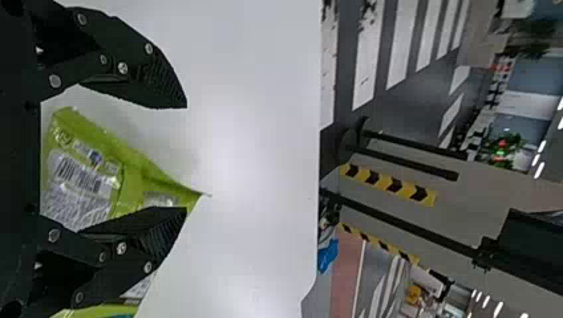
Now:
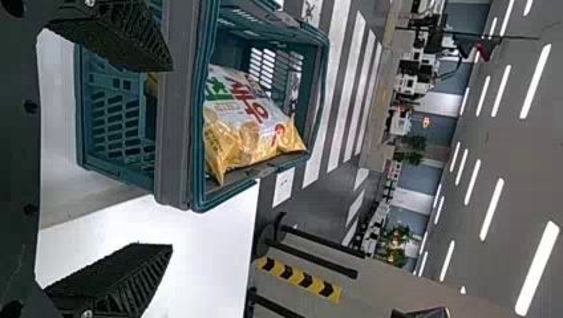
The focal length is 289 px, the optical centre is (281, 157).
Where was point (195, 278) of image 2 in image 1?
[238, 120]
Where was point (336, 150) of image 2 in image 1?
[428, 42]
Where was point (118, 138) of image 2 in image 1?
out of view
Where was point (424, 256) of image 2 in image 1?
[538, 167]
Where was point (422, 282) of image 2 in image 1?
[546, 186]
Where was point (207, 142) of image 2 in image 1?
out of view
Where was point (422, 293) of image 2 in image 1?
[546, 198]
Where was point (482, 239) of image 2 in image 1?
out of view
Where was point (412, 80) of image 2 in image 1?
out of view
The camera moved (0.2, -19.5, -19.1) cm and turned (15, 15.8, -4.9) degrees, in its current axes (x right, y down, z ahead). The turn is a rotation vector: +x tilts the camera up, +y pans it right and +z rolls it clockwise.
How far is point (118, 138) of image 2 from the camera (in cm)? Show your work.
Match in image 1: out of view, so can't triangulate
Estimated depth ≈ 28.0 cm
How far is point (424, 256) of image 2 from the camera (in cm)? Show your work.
Match in image 1: (538, 167)
Lens distortion: small
With the camera's turn undone = (538, 167) rotated by (-15, -15.8, 4.9) degrees = (425, 253)
Shift in y = 253 − 256 = -3 px, too small to triangulate
Estimated depth ≈ 1166.0 cm
